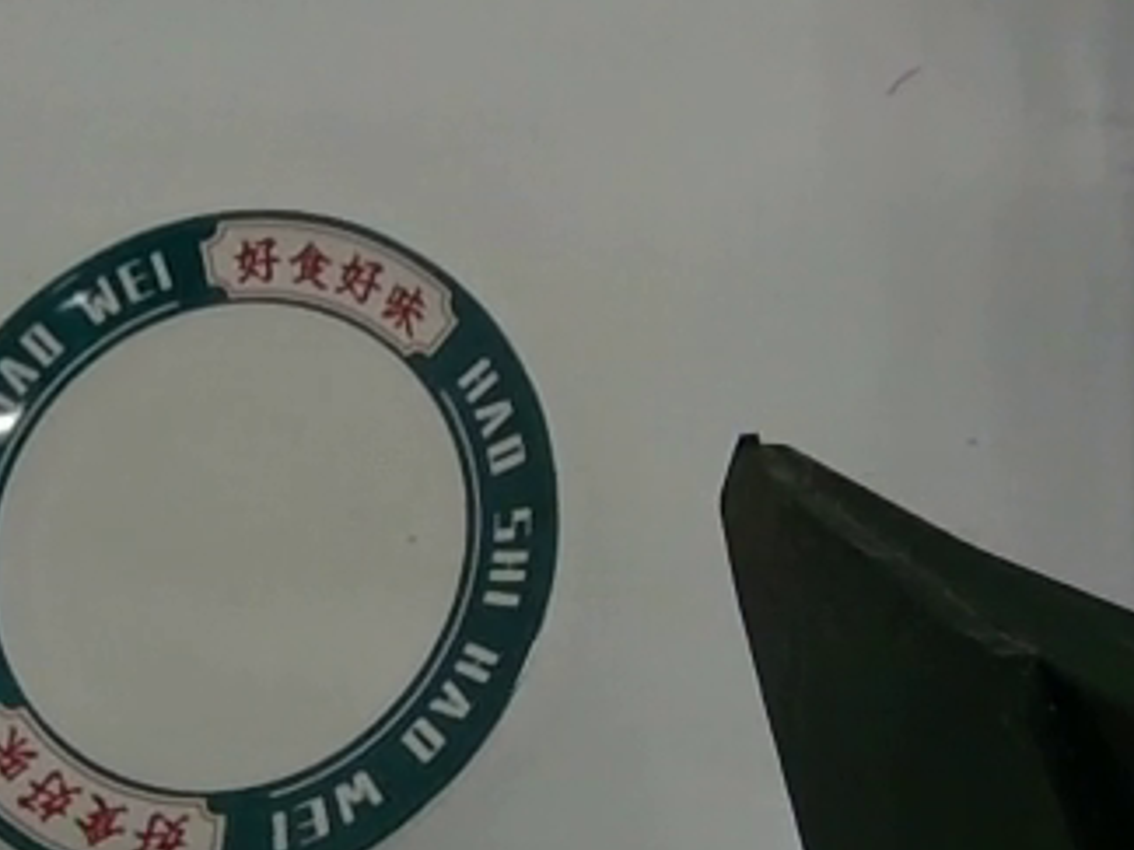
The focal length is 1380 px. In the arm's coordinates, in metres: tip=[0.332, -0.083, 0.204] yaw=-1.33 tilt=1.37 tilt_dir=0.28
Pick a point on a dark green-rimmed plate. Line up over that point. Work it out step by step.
Dark green-rimmed plate: pixel (229, 554)
Spot straight below the gripper: (508, 780)
Offset right in the picture ≈ -0.069 m
Offset up in the picture ≈ 0.059 m
Picture right, in the arm's axes = (cos(yaw), sin(yaw)) = (cos(-1.33), sin(-1.33)) = (0.238, -0.971)
Picture up, in the arm's axes = (-sin(yaw), cos(yaw)) = (0.971, 0.238)
Move = offset right · picture right + offset up · picture up = -0.069 · (0.238, -0.971) + 0.059 · (0.971, 0.238) = (0.041, 0.081) m
Goal = tip + move = (0.332, -0.083) + (0.041, 0.081) = (0.373, -0.002) m
Length of the move = √(0.041² + 0.081²) = 0.091 m
Lined up to begin with (within 0.02 m)? 0.091 ≥ 0.02, so no
